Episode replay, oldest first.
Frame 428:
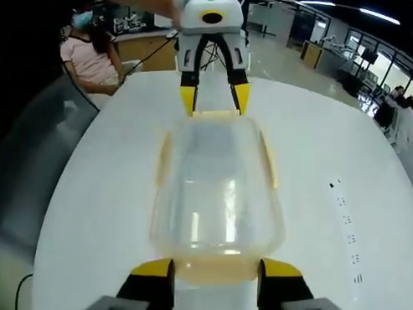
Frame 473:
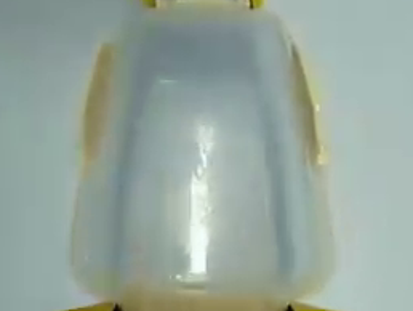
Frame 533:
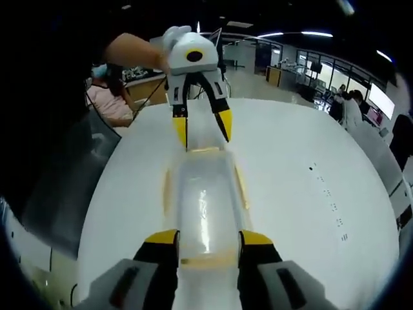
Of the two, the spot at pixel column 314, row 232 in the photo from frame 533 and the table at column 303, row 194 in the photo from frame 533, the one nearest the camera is the spot at pixel column 314, row 232 in the photo from frame 533.
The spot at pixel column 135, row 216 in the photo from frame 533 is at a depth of 9 inches.
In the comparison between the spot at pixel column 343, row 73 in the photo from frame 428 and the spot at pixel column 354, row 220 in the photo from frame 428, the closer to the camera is the spot at pixel column 354, row 220 in the photo from frame 428.
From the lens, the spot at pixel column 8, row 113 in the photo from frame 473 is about 9 inches away.
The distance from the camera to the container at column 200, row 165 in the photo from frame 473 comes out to 8 inches.
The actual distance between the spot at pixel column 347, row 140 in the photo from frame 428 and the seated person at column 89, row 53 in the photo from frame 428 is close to 51 inches.
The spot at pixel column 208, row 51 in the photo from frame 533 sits 6 inches from the camera.
